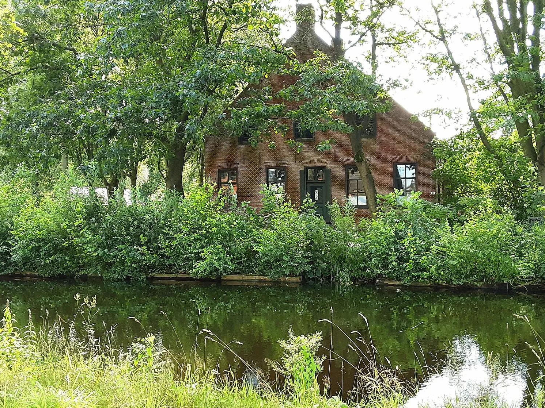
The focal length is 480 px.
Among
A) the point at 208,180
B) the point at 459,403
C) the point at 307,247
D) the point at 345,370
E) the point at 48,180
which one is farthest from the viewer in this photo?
the point at 48,180

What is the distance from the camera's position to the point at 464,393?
17.7 feet

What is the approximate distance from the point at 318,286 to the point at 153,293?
15.1 feet

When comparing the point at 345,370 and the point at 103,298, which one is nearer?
the point at 345,370

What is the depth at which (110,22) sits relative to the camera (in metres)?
15.0

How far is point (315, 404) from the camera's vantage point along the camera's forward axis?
3986mm

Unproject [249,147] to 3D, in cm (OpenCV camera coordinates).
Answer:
(-112, -269, 2319)

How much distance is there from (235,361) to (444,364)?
291cm

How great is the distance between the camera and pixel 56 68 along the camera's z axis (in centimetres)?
1828

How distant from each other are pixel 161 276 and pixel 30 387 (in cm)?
1154

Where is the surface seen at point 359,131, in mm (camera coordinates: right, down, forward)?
(3260, -2726, 18161)

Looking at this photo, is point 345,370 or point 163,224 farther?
point 163,224

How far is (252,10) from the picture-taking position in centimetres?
1358

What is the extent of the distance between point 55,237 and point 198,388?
43.6 feet

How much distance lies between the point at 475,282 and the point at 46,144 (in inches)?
538

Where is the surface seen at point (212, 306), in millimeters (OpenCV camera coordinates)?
(-1368, 2348, 11052)

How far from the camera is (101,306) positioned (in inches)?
434

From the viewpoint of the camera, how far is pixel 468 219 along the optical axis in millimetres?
13608

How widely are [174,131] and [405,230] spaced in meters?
8.41

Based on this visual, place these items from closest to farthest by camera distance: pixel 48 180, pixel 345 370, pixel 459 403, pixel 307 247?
pixel 459 403 → pixel 345 370 → pixel 307 247 → pixel 48 180

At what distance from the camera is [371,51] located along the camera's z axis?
1751 cm

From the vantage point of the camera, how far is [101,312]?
33.6 ft

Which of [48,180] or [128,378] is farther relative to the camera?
[48,180]
